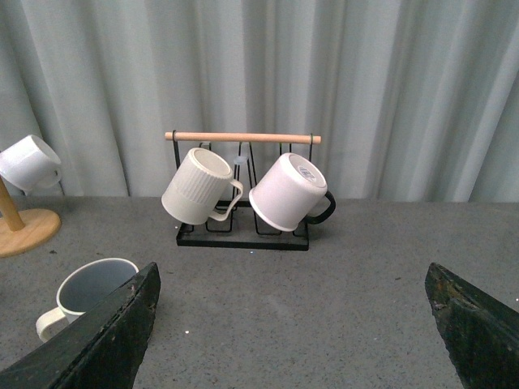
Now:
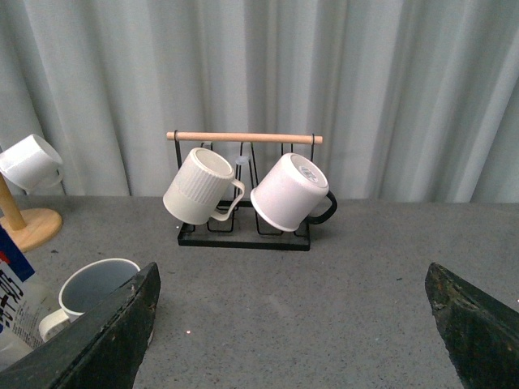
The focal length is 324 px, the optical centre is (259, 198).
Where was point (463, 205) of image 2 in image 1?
[461, 204]
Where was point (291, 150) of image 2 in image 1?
[289, 150]
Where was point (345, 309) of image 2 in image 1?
[344, 309]
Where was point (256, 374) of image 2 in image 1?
[255, 374]
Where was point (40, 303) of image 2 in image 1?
[38, 303]
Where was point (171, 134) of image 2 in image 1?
[169, 134]
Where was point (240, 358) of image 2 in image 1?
[239, 358]
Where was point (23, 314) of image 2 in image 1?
[20, 314]
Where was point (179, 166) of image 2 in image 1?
[178, 166]
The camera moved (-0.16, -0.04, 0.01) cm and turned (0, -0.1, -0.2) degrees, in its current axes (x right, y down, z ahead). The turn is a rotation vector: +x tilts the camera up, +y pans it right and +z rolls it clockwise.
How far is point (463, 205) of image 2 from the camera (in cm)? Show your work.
Same point in image 1: (461, 204)
Lens distortion: small
With the camera's turn undone = (461, 204) rotated by (0, 0.1, 0.2) degrees = (462, 205)
Disparity in x = 462 - 463 = -1 px, too small to triangulate
Depth ≈ 68.7 cm
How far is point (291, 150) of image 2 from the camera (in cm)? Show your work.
Same point in image 1: (289, 150)
Lens distortion: small
With the camera's turn undone = (289, 150) rotated by (0, 0.1, 0.2) degrees = (290, 150)
Disparity in x = 290 - 291 = -1 px, too small to triangulate
Depth ≈ 54.6 cm
